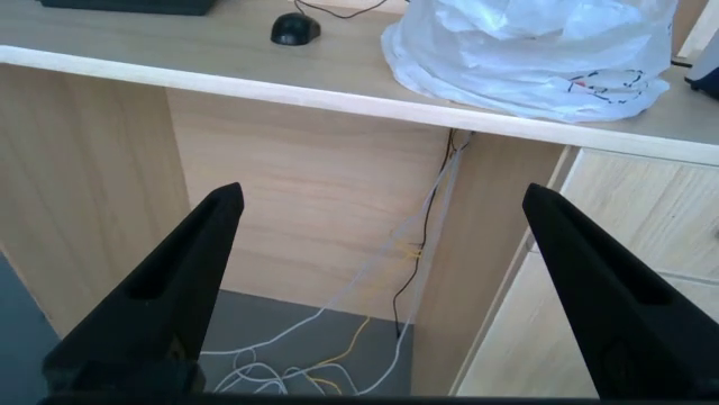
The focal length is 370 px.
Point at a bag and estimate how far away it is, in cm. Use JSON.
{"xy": [528, 51], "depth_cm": 28.7}
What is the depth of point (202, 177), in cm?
100.4
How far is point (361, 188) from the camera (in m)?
0.939
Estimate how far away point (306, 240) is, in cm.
108.1
